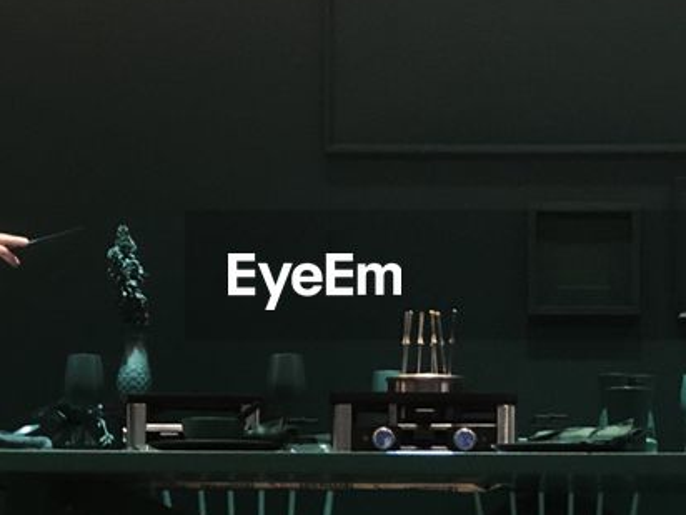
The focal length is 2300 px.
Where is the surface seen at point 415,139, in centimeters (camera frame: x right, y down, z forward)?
(17, -28, 550)

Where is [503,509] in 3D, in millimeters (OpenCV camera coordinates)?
(382, 598, 5443)

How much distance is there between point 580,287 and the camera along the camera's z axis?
17.8 feet

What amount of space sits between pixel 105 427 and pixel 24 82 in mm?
956

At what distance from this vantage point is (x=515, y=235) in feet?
17.9

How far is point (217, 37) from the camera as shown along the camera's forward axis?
18.3 feet

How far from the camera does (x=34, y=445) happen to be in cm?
437

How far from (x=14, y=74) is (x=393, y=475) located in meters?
1.90

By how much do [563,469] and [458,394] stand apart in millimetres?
407

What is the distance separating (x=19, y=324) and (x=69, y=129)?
48 cm

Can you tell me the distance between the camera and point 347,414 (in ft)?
14.2

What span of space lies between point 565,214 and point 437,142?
35 centimetres

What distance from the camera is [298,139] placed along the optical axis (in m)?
5.53

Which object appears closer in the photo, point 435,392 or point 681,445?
point 435,392

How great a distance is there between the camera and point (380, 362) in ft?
18.0

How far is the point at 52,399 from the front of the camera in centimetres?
551

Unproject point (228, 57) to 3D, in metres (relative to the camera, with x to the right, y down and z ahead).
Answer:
(-0.27, -0.48, 5.56)

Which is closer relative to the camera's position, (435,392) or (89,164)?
(435,392)

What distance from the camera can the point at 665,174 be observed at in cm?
545

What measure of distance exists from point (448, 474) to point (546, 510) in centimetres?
153

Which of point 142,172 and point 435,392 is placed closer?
point 435,392
